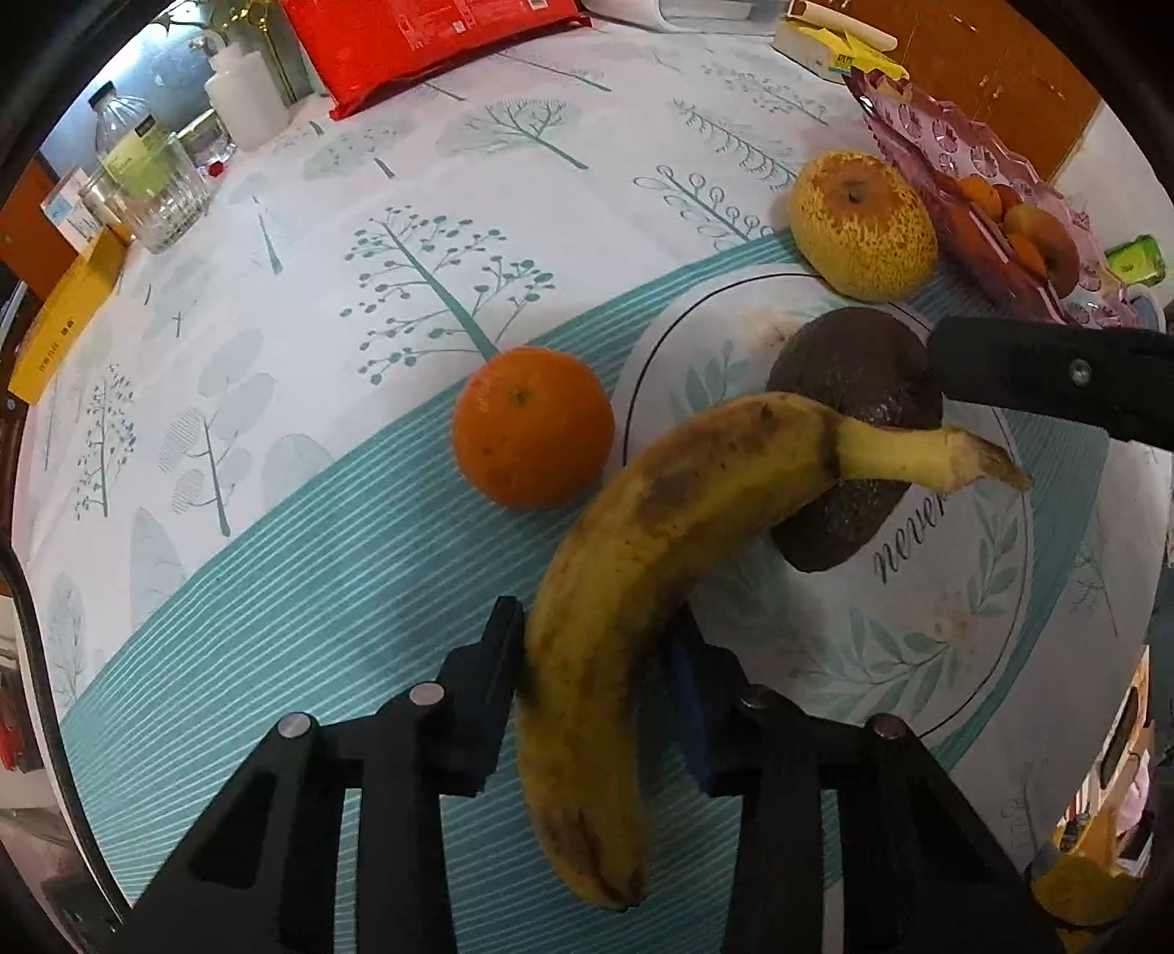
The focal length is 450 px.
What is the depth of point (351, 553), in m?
0.135
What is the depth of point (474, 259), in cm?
17.0
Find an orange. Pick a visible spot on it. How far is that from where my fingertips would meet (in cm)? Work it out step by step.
Where the fingertips would meet: at (583, 614), depth: about 13.1 cm
Orange: at (532, 419), depth: about 11.0 cm
Ahead = object depth - fingertip depth = 11.0 - 13.1 = -2.1 cm
Right of the fingertips: about -1.3 cm
Down from the fingertips: about -5.4 cm
Straight-line distance = sqrt(ahead^2 + right^2 + down^2) = sqrt((-2.1)^2 + (-1.3)^2 + (-5.4)^2) = 5.9 cm
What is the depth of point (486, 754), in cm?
7.0
